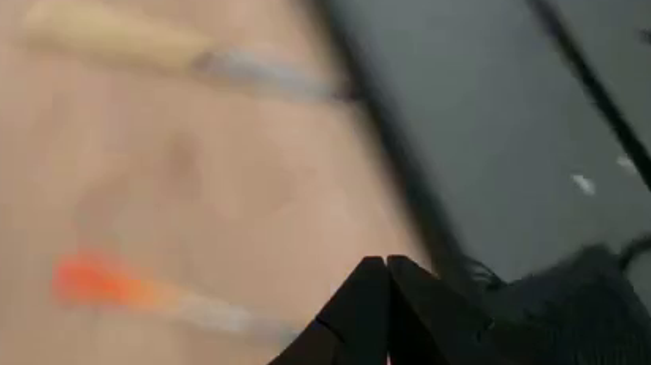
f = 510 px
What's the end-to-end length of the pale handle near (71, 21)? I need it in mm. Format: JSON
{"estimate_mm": 117}

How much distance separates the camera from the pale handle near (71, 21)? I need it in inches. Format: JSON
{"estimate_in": 13.7}

